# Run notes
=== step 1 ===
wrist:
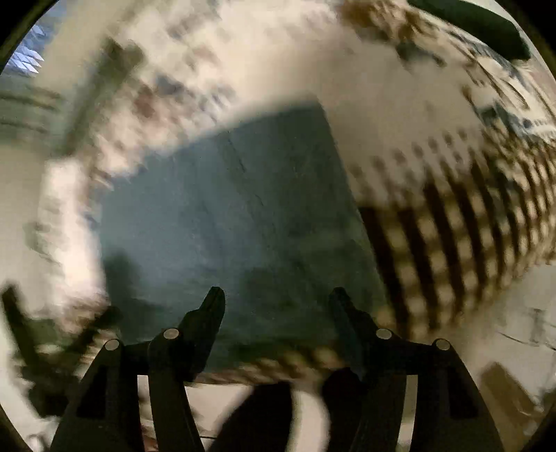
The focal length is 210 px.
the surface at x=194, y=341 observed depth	0.071 m.
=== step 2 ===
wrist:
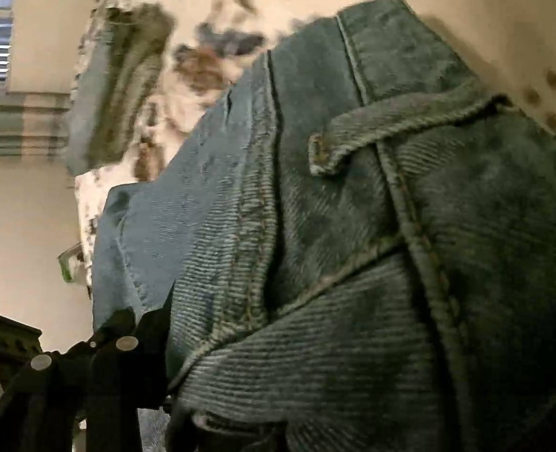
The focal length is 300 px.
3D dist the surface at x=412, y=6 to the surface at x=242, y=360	0.268 m.
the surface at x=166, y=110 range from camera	0.460 m.
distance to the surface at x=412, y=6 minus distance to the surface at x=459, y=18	0.024 m.
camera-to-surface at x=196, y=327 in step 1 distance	0.077 m.
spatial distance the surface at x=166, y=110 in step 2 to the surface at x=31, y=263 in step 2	1.873 m.
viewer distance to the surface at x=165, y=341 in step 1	0.064 m.
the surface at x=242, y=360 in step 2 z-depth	0.063 m.
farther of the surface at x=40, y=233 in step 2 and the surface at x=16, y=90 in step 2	The surface at x=40, y=233 in step 2.
